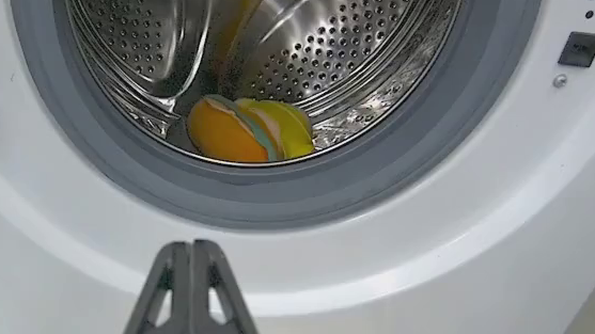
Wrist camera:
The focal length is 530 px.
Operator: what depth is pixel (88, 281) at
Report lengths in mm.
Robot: I'd estimate 417 millimeters.
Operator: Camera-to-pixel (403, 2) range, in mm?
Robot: 751 millimeters.
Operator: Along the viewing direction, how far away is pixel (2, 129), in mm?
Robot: Roughly 363 millimeters.
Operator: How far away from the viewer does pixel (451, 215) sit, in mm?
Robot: Depth: 443 millimeters.
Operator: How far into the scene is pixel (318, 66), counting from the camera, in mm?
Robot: About 772 millimeters.
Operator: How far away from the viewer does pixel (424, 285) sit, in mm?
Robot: The depth is 453 millimeters.
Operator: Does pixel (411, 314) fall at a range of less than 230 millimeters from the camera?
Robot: Nope
